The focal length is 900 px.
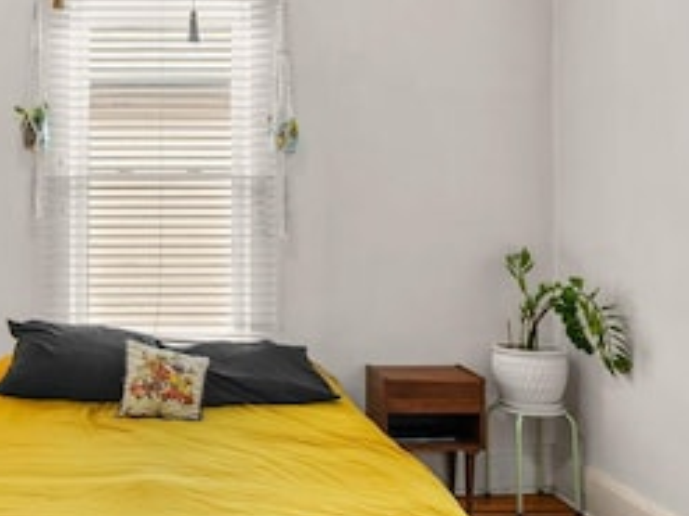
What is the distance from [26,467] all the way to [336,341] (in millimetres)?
1931

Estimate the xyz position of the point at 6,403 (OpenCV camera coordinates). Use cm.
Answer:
(-126, 55, 320)

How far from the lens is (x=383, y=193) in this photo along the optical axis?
4239mm

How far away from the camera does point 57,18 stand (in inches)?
153

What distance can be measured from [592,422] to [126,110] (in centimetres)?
245

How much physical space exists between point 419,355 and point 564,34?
5.19ft

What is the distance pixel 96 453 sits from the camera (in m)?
2.66

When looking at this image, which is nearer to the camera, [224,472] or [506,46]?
[224,472]

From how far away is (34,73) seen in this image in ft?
12.6

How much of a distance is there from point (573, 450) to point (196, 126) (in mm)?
2181

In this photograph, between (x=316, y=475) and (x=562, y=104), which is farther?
(x=562, y=104)

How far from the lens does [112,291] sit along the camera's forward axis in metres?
3.97

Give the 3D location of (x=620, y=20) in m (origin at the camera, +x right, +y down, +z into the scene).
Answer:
(1.06, -0.94, 3.88)

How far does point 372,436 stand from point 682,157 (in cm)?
150

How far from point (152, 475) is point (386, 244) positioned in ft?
6.70

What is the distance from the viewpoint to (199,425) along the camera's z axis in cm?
311

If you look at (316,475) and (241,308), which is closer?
(316,475)

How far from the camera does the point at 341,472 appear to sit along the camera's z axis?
2.67m

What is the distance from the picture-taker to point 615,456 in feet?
13.1

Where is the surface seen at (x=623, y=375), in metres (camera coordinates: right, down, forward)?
(1.08, 0.47, 3.91)

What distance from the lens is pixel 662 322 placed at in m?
3.65
